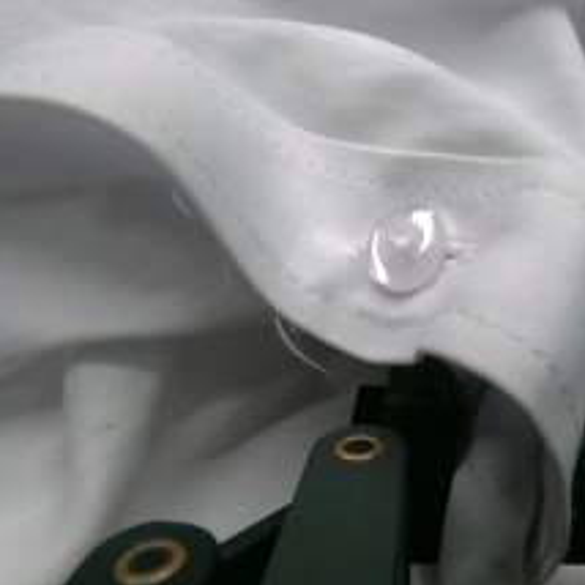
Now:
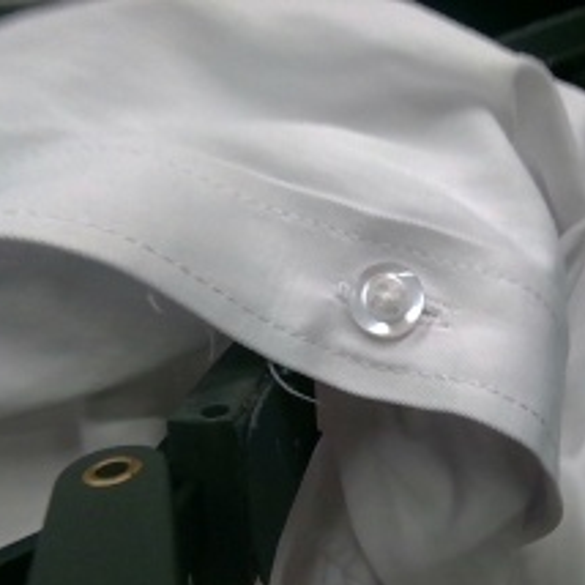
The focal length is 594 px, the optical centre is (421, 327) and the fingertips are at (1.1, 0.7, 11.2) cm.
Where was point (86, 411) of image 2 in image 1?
[73, 362]
